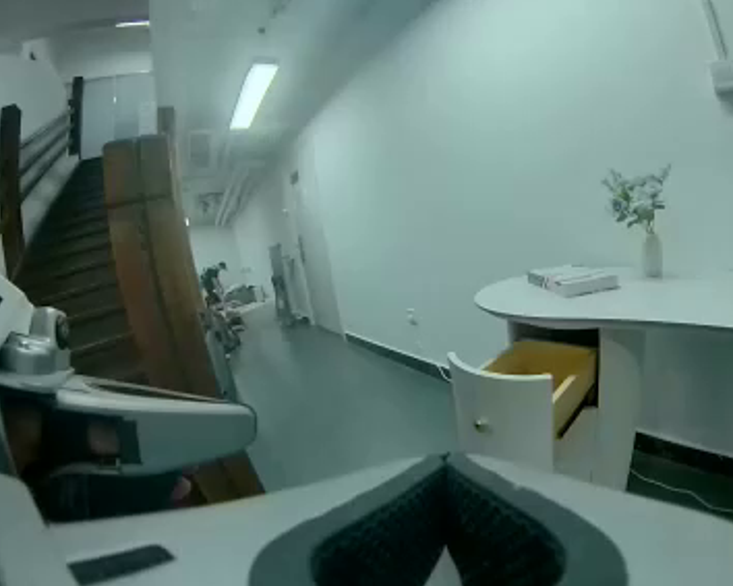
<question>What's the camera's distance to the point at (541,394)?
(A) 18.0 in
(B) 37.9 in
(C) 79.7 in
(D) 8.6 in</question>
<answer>(A) 18.0 in</answer>
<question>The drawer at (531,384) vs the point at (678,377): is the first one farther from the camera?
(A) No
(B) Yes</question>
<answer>(A) No</answer>
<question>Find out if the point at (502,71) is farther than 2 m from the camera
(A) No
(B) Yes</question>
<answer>(A) No</answer>
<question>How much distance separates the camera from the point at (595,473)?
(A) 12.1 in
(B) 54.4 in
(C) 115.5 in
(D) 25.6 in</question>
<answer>(D) 25.6 in</answer>
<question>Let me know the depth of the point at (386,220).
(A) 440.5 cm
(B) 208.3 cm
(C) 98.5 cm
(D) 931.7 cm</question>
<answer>(B) 208.3 cm</answer>
